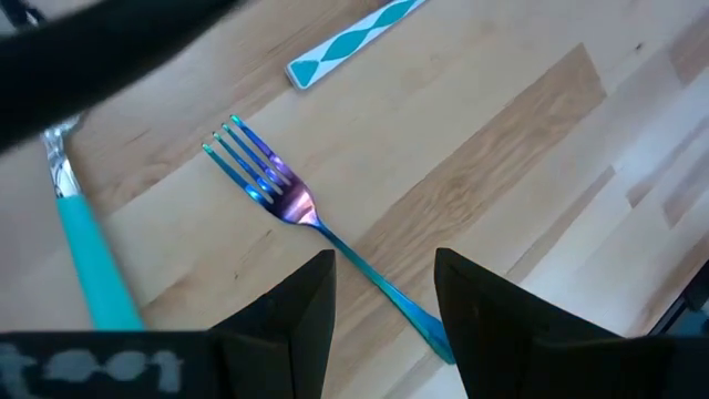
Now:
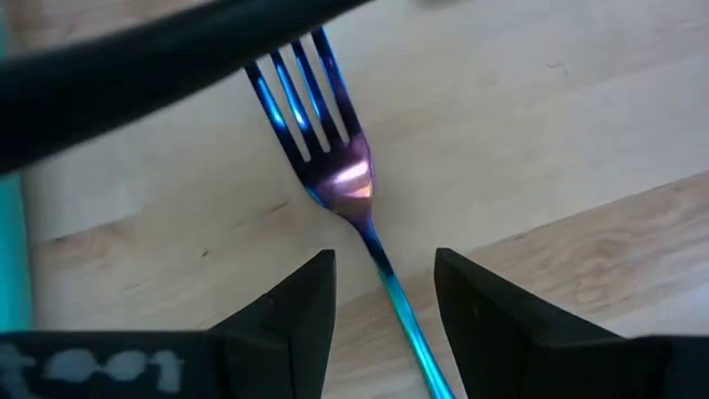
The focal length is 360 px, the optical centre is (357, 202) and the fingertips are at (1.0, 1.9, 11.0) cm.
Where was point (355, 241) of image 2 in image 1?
[316, 234]
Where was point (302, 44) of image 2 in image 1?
[237, 135]
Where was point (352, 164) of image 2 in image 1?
[299, 194]
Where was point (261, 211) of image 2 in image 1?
[259, 239]
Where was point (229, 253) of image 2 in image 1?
[249, 270]
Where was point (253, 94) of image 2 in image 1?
[220, 172]
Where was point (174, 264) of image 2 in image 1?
[221, 289]
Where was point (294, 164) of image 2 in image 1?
[266, 207]
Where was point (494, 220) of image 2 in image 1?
[387, 192]
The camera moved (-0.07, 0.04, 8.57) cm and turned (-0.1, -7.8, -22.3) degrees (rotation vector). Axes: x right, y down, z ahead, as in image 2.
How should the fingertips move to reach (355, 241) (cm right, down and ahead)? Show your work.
Match in image 1: (316, 234)
Lens distortion: small
With the camera's turn undone = (316, 234) rotated by (0.1, 7.8, 22.3) degrees = (355, 225)
Parallax in y = 225 − 241 = -16 px
Pixels from centre = 225 − 202 = 23 px
Depth = (focal length × move down − pixels from centre × move ahead) / parallax = (360 × 0.04 − 23 × 8.57) / (-16) = (14.4 − 197.11) / (-16) = -182.71 / (-16) = 11.4 cm
Right of the camera = (x − centre x) × depth / focal length = (355 − 357) × 11.4 / 360 = -0.1 cm
Down from the camera = (y − centre y) × depth / focal length = (241 − 202) × 11.4 / 360 = 1.2 cm
Offset = (right, down, depth) − fingertips = (-0.1, 1.2, 11.4) − (1.0, 1.9, 11.0) = (-1.1, -0.7, 0.4) cm
Is that point where the fingertips would close? maybe
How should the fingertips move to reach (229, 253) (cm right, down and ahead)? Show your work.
Match in image 1: (249, 270)
Lens distortion: small
With the camera's turn undone = (249, 270) rotated by (0.1, 7.8, 22.3) degrees = (283, 232)
Parallax in x = 283 − 229 = 54 px
Pixels from centre = 283 − 357 = -74 px
Depth = (focal length × move right − pixels from centre × move ahead) / parallax = (360 × (-0.07) − (-74) × 8.57) / 54 = (-25.2 − (-634.18)) / 54 = 608.98 / 54 = 11.3 cm
Right of the camera = (x − centre x) × depth / focal length = (229 − 357) × 11.3 / 360 = -4.0 cm
Down from the camera = (y − centre y) × depth / focal length = (253 − 202) × 11.3 / 360 = 1.6 cm
Offset = (right, down, depth) − fingertips = (-4.0, 1.6, 11.3) − (1.0, 1.9, 11.0) = (-5.0, -0.3, 0.3) cm
Is that point where the fingertips would close? no
